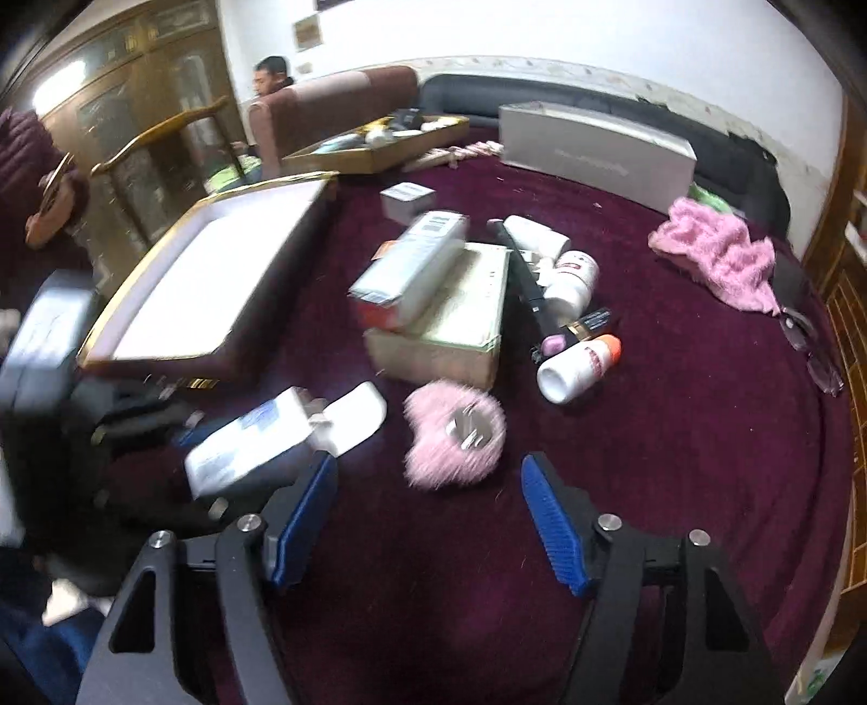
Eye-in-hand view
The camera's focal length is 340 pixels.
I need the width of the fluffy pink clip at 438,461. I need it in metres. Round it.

0.04 metres or so.

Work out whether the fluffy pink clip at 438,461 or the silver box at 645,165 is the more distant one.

The silver box sits farther back.

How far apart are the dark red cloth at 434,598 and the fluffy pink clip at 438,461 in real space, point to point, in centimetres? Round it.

Roughly 7 centimetres.

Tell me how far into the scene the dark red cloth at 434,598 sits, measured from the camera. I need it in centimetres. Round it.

13 centimetres or so.

